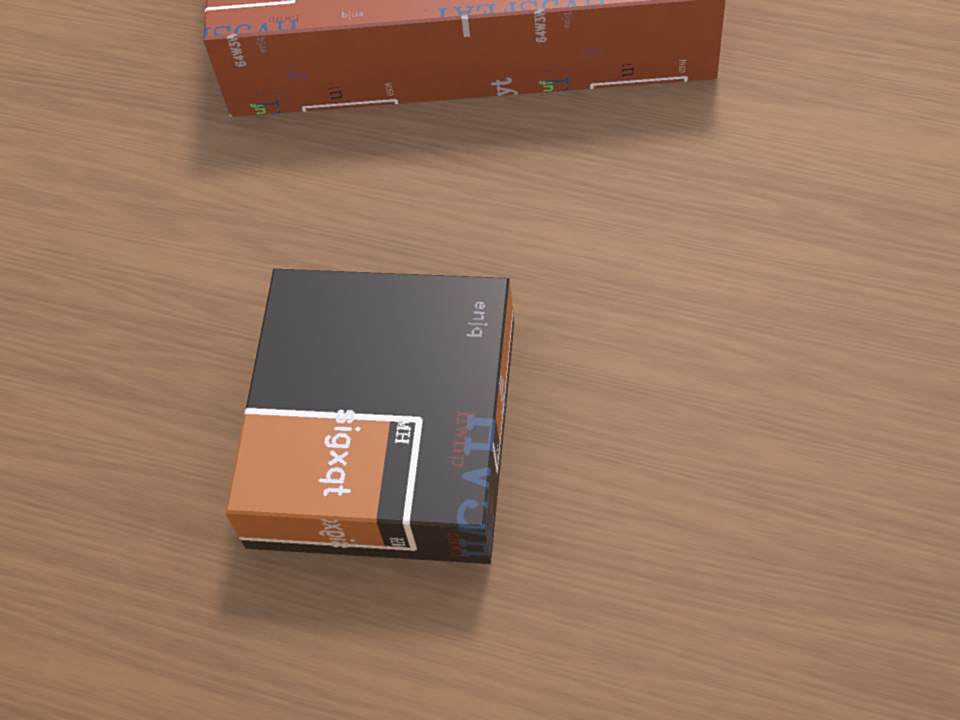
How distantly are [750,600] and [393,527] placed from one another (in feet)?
0.334

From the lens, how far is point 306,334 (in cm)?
42.0

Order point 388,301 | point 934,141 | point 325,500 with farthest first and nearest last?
point 934,141, point 388,301, point 325,500

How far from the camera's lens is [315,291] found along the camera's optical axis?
0.427 meters

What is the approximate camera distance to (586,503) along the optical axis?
0.417m

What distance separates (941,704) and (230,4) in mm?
306

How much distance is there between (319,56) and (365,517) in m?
0.167

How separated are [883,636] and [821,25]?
0.725ft

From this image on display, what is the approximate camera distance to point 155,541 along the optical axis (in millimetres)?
421

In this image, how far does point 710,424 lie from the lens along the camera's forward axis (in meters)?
0.427

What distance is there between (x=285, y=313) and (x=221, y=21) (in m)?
0.109

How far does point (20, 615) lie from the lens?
1.355 feet

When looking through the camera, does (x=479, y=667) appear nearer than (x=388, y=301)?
Yes

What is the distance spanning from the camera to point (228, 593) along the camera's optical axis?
0.411 m

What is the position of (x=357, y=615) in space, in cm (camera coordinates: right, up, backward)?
(-3.5, -7.2, -40.5)

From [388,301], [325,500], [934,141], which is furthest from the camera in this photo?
[934,141]

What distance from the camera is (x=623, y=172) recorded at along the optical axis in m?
0.474

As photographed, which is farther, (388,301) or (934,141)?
(934,141)

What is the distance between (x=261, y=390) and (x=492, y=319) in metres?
0.070

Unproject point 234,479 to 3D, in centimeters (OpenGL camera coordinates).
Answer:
(-6.8, -3.3, -39.8)

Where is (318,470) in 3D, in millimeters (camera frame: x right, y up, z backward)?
(-45, -31, -398)

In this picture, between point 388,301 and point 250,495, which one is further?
point 388,301

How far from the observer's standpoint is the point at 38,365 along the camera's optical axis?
454mm
